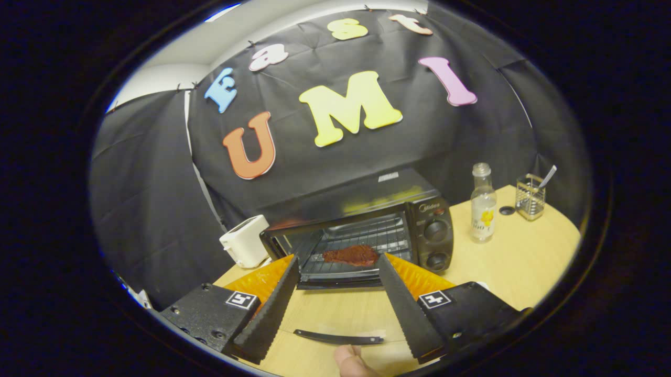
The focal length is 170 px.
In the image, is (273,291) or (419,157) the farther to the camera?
(419,157)

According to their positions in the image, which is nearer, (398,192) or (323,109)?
(398,192)

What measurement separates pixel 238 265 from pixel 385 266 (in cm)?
67.1

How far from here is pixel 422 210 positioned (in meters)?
0.224

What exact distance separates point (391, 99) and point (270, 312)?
2.347ft

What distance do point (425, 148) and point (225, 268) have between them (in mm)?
1239

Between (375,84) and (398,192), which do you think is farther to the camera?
(375,84)

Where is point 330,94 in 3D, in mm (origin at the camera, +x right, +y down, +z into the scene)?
(-23, -449, 581)

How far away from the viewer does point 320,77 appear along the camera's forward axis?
566 millimetres

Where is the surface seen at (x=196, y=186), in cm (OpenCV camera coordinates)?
(-87.4, -3.4, 78.4)

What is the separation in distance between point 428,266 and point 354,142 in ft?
1.730

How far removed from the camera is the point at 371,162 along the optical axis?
61.6cm

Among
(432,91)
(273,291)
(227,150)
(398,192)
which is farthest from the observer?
(227,150)

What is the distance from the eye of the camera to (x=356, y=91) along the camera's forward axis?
0.558 meters

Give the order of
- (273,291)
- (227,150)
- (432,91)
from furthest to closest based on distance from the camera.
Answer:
(227,150)
(432,91)
(273,291)

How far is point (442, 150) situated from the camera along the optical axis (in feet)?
1.737

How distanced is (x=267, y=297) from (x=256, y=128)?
2.629 feet

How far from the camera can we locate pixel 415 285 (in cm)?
8.7

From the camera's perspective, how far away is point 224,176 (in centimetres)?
79.6

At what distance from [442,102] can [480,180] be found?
17.78 inches

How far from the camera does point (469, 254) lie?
0.263 metres

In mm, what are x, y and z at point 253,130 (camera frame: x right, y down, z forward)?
(-392, -332, 685)

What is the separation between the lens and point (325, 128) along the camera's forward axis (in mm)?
623
